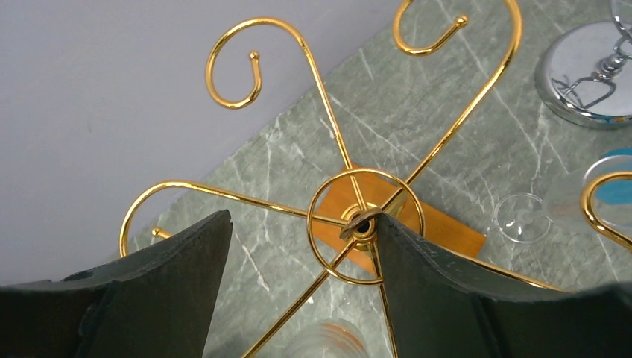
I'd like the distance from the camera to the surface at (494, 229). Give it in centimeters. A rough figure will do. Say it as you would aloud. Forty-three centimetres.
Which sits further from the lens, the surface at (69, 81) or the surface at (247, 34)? The surface at (247, 34).
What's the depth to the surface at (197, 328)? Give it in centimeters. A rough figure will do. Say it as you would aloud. Eleven centimetres.
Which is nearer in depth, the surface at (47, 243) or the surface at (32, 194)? The surface at (32, 194).
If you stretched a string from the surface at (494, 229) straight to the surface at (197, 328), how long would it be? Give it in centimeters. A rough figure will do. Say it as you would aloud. Forty-two centimetres.
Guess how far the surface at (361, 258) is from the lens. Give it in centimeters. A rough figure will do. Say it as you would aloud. Forty-five centimetres.
